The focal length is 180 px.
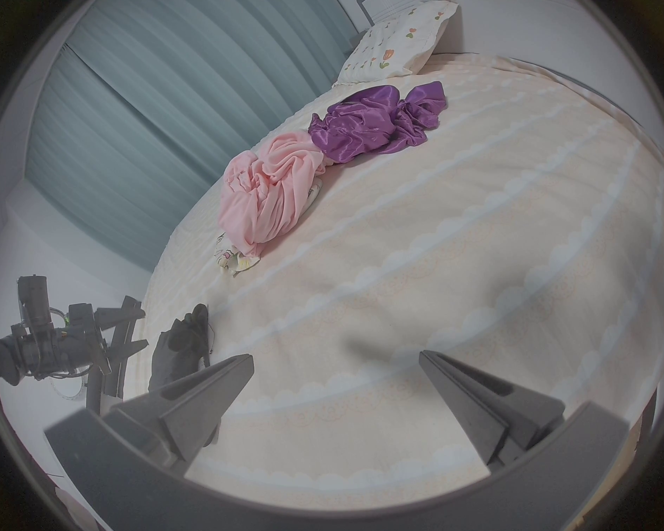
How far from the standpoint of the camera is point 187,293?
390 millimetres

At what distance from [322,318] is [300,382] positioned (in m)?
0.062

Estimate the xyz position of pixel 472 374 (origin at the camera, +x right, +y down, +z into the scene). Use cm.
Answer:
(5.6, 4.4, 5.5)

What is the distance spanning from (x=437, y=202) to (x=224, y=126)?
157.7cm

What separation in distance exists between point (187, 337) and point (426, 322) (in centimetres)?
34.1

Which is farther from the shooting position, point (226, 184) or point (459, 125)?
point (226, 184)

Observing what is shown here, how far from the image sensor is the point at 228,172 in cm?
30.9

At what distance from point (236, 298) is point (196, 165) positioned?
62.67 inches

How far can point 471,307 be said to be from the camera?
0.354 feet

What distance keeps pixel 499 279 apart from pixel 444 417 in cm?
10.3

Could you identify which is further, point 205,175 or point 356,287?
point 205,175

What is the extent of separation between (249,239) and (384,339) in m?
0.196

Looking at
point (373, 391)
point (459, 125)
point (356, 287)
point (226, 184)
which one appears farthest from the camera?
point (226, 184)

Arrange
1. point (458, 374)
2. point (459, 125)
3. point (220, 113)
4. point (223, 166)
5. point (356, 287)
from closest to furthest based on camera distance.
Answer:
point (458, 374)
point (356, 287)
point (459, 125)
point (220, 113)
point (223, 166)

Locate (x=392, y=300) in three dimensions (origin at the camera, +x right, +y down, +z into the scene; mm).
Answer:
(49, 28, 142)

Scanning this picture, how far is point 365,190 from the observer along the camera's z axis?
22.3cm

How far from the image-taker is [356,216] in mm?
209

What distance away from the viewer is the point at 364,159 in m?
0.260

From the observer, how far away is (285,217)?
0.237 m

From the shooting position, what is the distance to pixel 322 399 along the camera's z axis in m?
0.129

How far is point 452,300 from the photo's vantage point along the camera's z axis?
0.385ft

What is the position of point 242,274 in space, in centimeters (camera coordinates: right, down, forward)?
(-14.4, 1.4, 27.5)

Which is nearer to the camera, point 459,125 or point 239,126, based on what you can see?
point 459,125
